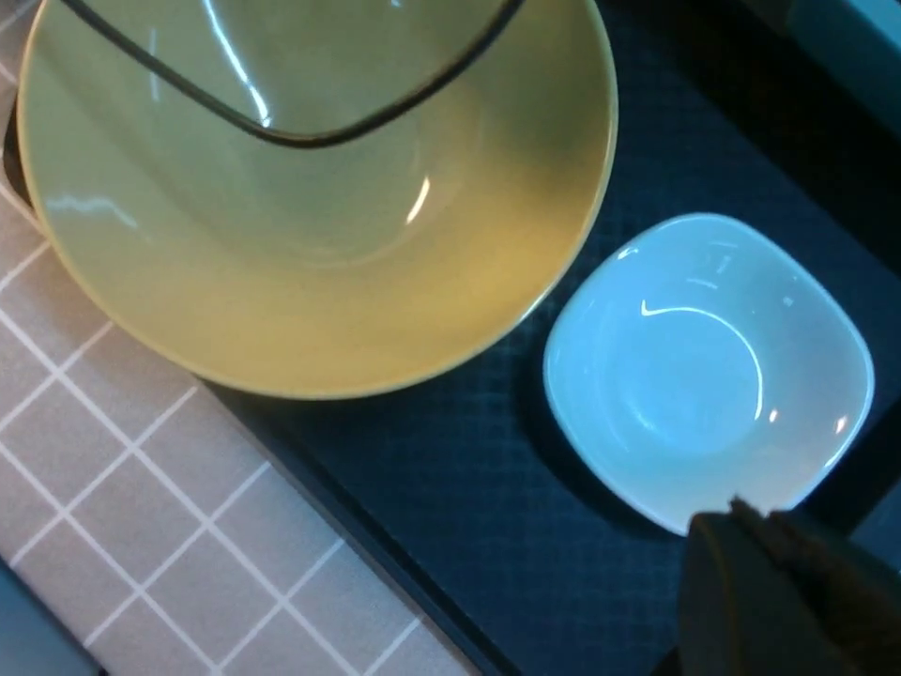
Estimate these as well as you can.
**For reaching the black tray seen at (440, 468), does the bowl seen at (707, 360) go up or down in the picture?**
down

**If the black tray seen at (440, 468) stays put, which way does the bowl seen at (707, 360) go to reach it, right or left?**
left

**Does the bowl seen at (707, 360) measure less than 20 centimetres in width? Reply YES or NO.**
YES

